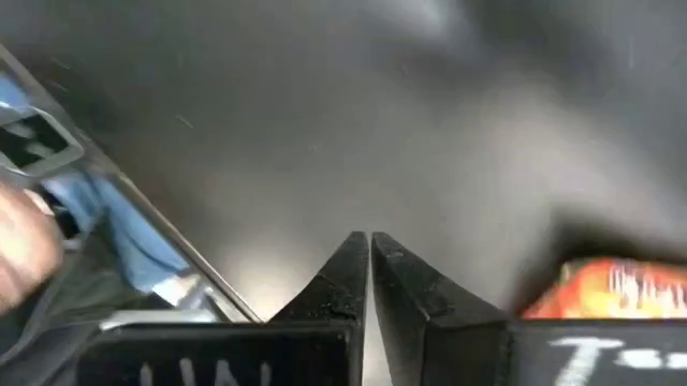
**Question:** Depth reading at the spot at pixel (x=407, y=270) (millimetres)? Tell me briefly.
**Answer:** 78 mm from the camera.

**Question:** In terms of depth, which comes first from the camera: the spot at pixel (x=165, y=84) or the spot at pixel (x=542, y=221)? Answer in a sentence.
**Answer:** I'd say the spot at pixel (x=542, y=221).

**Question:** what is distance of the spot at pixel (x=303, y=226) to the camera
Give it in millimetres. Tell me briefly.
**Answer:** Around 231 mm.

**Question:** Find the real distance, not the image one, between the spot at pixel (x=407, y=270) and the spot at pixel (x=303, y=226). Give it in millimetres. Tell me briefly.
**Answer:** Best guess: 159 mm.

